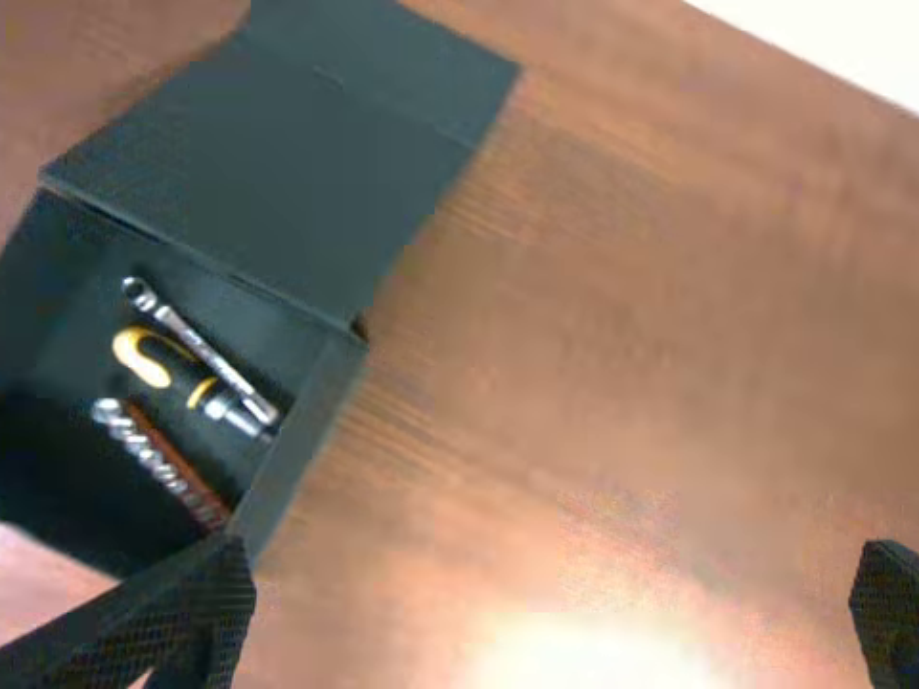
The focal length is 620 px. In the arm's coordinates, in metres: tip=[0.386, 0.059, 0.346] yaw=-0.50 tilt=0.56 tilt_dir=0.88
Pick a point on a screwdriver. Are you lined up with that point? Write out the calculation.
Screwdriver: pixel (156, 356)
Going straight down, the gripper lands at: (496, 452)
Offset right in the picture ≈ -0.225 m
Offset up in the picture ≈ 0.062 m
Picture right, in the arm's axes = (cos(yaw), sin(yaw)) = (cos(-0.50), sin(-0.50)) = (0.878, -0.479)
Picture up, in the arm's axes = (-sin(yaw), cos(yaw)) = (0.479, 0.878)
Move = offset right × picture right + offset up × picture up = -0.225 × (0.878, -0.479) + 0.062 × (0.479, 0.878) = (-0.168, 0.162) m
New position = tip + move = (0.386, 0.059) + (-0.168, 0.162) = (0.218, 0.221) m
Length of the move = √((-0.168)² + 0.162²) = 0.233 m
Lined up (within 0.02 m)? 0.233 ≥ 0.02, so no
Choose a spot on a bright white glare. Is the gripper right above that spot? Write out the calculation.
Bright white glare: pixel (550, 653)
Going straight down, the gripper lands at: (496, 452)
Offset right in the picture ≈ 0.040 m
Offset up in the picture ≈ -0.142 m
Picture right, in the arm's axes = (cos(yaw), sin(yaw)) = (cos(-0.50), sin(-0.50)) = (0.878, -0.479)
Picture up, in the arm's axes = (-sin(yaw), cos(yaw)) = (0.479, 0.878)
Move = offset right × picture right + offset up × picture up = 0.040 × (0.878, -0.479) + (-0.142) × (0.479, 0.878) = (-0.033, -0.144) m
New position = tip + move = (0.386, 0.059) + (-0.033, -0.144) = (0.353, -0.085) m
Length of the move = √((-0.033)² + (-0.144)²) = 0.148 m
Lined up (within 0.02 m)? 0.148 ≥ 0.02, so no
